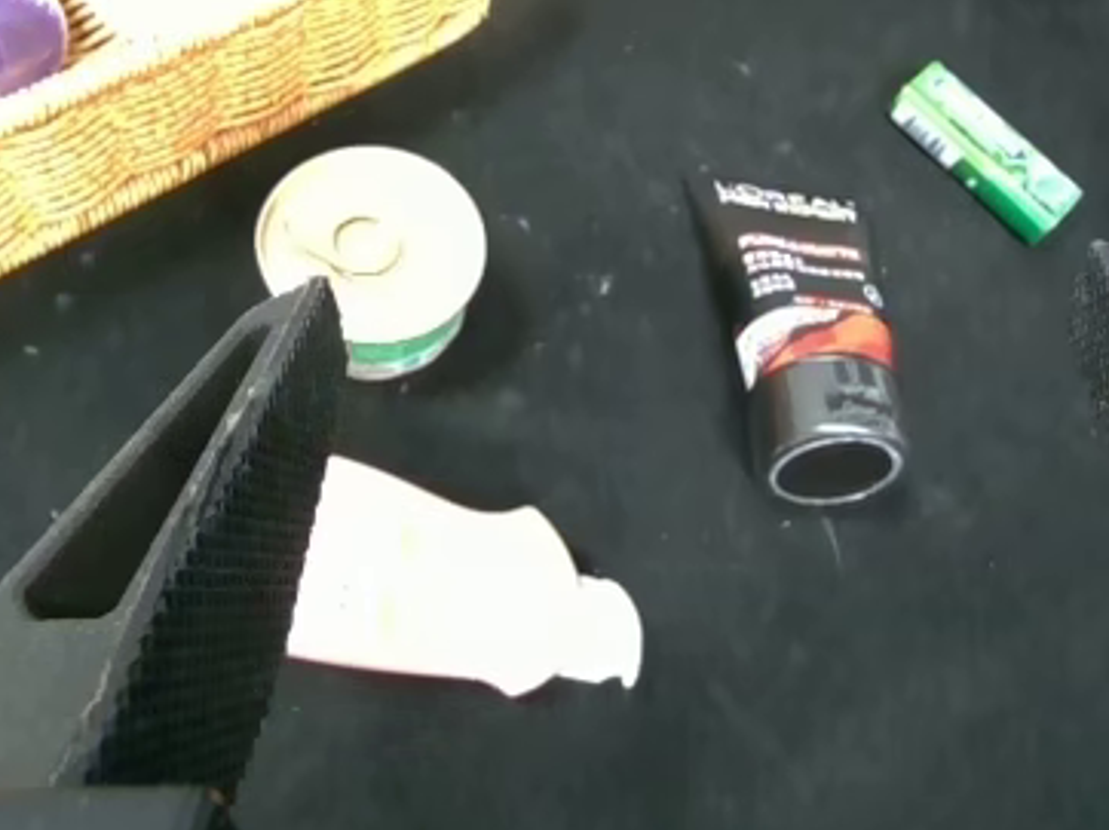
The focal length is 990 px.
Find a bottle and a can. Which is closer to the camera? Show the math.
Bottle: at (445, 592), depth ~ 26.2 cm
Can: at (372, 222), depth ~ 29.4 cm
Comparison: 26.2 < 29.4
Closer to the camera: bottle
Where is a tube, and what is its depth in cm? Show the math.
Position in the image: (785, 237)
Endpoints: (736, 349), (879, 315)
Span in pixels = sqrt((879 - 736)**2 + (349 - 315)**2) = 147 px
Real span ~ 4.7 cm
Distance from the camera = focal length * real span / span in pixels = 990 * 4.7 / 147 = 31.7 cm
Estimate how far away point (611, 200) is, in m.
0.36
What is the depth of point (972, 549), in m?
0.34
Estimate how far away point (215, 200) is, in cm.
32.4
